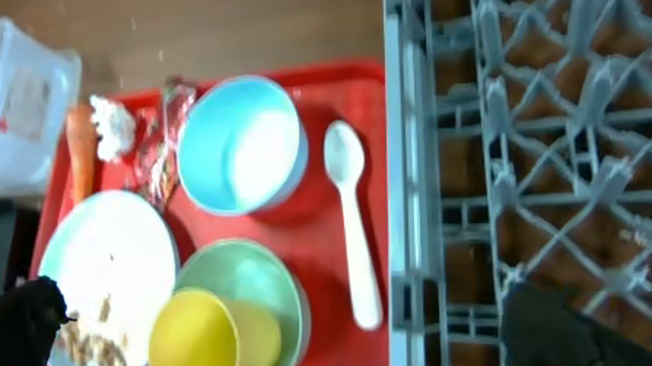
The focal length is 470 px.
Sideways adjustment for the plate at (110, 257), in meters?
Left 0.171 meters
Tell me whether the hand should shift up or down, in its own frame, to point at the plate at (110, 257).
Down
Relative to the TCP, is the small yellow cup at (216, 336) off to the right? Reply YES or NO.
NO
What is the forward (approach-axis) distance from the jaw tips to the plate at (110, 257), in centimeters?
About 30.5 centimeters
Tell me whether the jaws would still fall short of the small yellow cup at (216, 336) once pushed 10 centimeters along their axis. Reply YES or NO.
YES
